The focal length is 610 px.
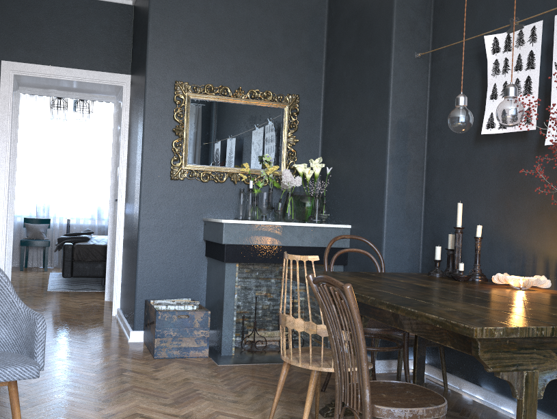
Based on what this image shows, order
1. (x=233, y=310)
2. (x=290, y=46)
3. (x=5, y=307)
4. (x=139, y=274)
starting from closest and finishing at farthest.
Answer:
1. (x=5, y=307)
2. (x=233, y=310)
3. (x=139, y=274)
4. (x=290, y=46)

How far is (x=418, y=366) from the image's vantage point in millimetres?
3303

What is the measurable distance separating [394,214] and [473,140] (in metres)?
0.72

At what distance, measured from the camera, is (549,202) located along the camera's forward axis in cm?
317

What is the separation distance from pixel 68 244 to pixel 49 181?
2899mm

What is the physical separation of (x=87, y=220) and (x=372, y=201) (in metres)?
6.80

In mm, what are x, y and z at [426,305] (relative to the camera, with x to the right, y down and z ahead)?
(525, 338, 2170)

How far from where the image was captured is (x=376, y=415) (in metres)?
2.02

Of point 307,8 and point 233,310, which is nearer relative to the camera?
point 233,310

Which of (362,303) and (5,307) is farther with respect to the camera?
(362,303)

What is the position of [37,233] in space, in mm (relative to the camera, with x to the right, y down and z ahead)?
(-3775, 369, 9328)

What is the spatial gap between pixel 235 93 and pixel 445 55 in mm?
1652

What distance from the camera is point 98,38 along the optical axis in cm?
560

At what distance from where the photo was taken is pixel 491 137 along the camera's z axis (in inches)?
142

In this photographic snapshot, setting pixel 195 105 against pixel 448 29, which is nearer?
pixel 448 29

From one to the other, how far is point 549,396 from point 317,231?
6.27 ft

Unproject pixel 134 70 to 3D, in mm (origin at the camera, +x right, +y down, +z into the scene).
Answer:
(-1281, -1235, 5365)

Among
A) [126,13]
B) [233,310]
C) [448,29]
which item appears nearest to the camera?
[448,29]

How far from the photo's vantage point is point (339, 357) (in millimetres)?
2178

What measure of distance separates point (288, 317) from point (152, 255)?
221cm

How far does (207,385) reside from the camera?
3552 mm

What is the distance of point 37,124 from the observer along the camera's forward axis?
9.65 m

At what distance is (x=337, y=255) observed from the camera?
3.61 m
